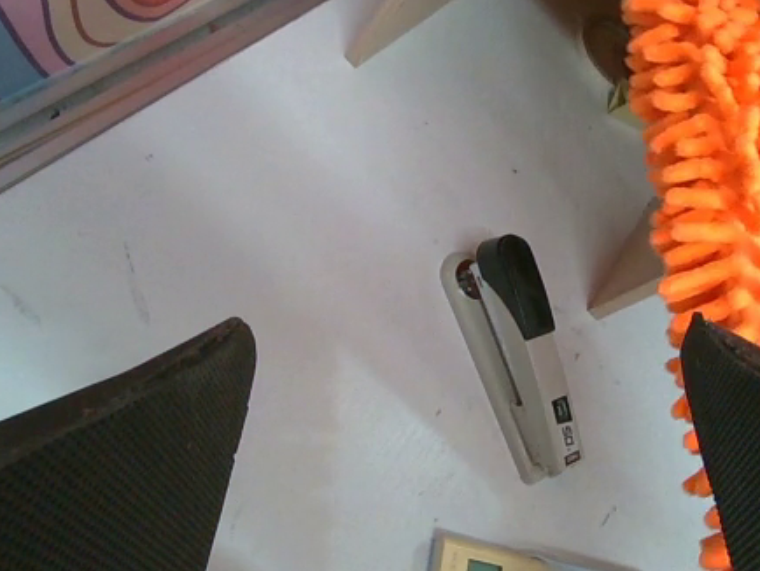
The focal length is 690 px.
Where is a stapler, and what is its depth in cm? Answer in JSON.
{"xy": [492, 286], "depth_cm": 41.6}
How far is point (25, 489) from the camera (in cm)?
7.4
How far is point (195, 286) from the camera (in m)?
0.36
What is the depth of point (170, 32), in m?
0.47
